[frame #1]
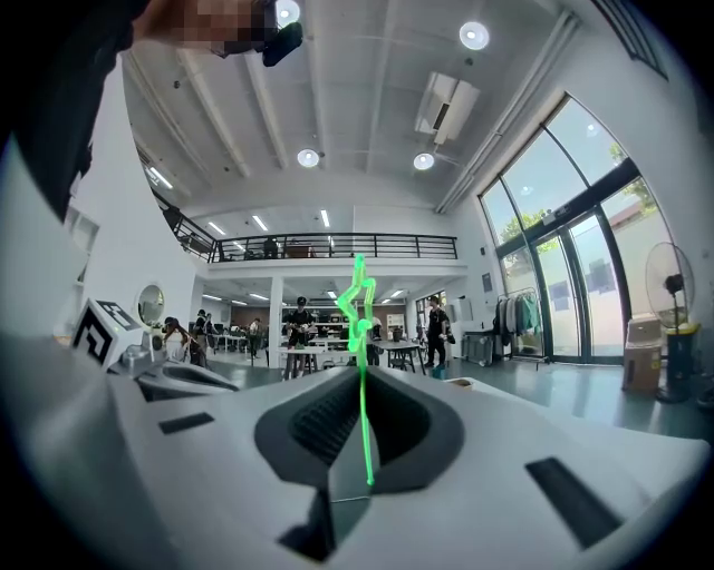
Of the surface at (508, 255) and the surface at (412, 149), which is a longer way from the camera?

As for the surface at (508, 255) and the surface at (412, 149), the farther away is the surface at (412, 149).

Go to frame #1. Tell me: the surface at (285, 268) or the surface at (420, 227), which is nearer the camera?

Of the two, the surface at (285, 268) and the surface at (420, 227), the one nearest the camera is the surface at (285, 268).

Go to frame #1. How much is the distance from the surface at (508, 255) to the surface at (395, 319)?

In the real scene, the surface at (508, 255) and the surface at (395, 319) are separated by 5.61 metres, point to point.

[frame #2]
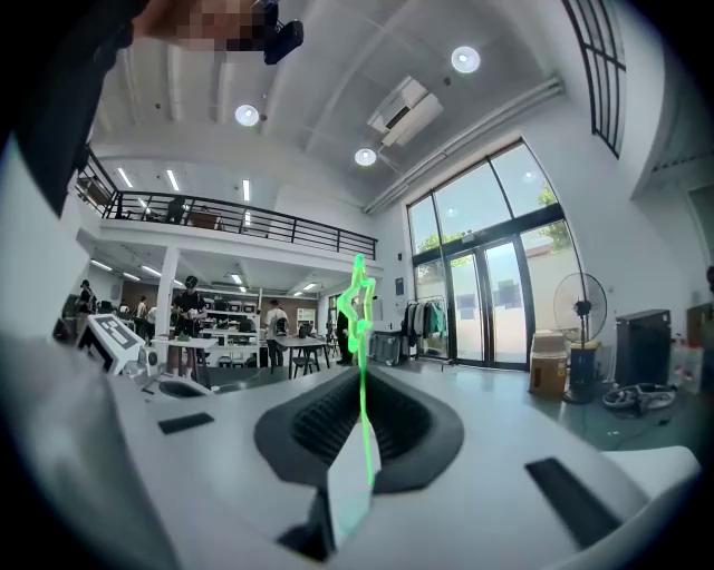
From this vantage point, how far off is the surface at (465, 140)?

Seen from the camera, the surface at (465, 140) lies at a depth of 2.86 metres.

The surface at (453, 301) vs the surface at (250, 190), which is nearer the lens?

Comparing the surface at (453, 301) with the surface at (250, 190), the nearer to the camera is the surface at (453, 301).

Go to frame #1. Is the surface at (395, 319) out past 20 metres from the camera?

Nope

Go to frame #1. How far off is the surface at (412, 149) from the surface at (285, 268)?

Between the surface at (285, 268) and the surface at (412, 149), the distance is 5.24 metres.

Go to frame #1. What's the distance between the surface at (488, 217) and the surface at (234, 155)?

In the real scene, the surface at (488, 217) and the surface at (234, 155) are separated by 8.11 metres, point to point.

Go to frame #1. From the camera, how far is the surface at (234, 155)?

The depth of the surface at (234, 155) is 3.91 metres.

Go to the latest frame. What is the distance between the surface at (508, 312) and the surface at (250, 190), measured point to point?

As the crow flies, the surface at (508, 312) to the surface at (250, 190) is 8.52 metres.

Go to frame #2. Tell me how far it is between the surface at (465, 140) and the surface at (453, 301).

A string stretched from the surface at (465, 140) to the surface at (453, 301) would measure 3.82 metres.

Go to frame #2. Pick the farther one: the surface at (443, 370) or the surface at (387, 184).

Of the two, the surface at (443, 370) and the surface at (387, 184), the farther is the surface at (387, 184).

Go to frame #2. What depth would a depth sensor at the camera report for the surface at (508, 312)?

The distance from the camera to the surface at (508, 312) is 2.60 metres.

